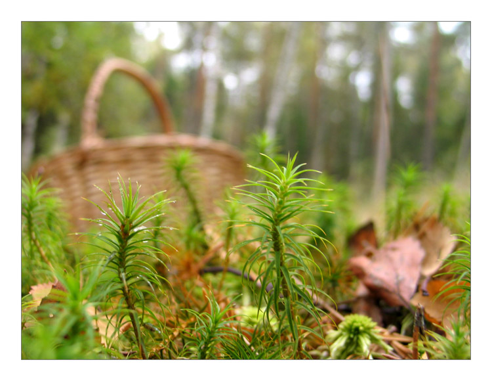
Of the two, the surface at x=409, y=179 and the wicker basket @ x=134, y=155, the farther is the wicker basket @ x=134, y=155.
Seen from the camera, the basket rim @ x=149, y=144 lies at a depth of 77.9 centimeters.
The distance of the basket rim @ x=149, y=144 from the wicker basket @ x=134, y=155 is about 3.2 centimeters.
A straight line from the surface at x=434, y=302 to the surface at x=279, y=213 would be 17.4 centimeters long.
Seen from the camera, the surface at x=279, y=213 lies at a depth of 35.1 centimeters.
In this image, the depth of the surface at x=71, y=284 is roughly 30.5 centimeters.
